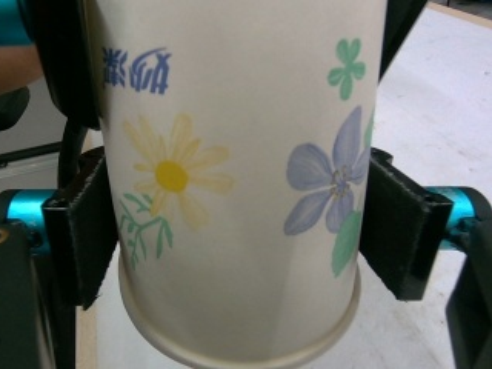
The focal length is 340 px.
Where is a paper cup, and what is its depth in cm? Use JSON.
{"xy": [237, 79], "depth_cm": 6.0}
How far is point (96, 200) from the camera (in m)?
0.089
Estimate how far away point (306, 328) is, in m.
0.083
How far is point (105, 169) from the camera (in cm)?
9.7
